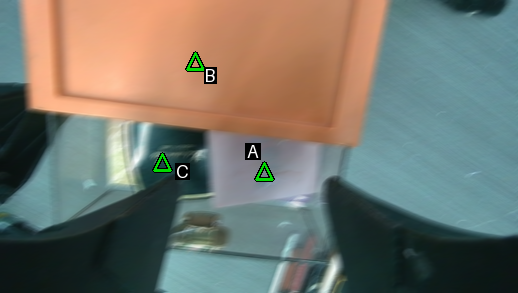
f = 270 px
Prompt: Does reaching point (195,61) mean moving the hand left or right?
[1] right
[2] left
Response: 2

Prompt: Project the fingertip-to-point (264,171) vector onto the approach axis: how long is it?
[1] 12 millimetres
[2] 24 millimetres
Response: 1

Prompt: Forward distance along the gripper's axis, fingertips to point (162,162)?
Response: 20 millimetres

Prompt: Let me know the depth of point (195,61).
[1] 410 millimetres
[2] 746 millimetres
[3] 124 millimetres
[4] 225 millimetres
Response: 3

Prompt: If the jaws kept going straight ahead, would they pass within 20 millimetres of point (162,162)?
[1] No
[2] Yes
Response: 1

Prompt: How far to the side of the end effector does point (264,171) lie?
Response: right 8 millimetres

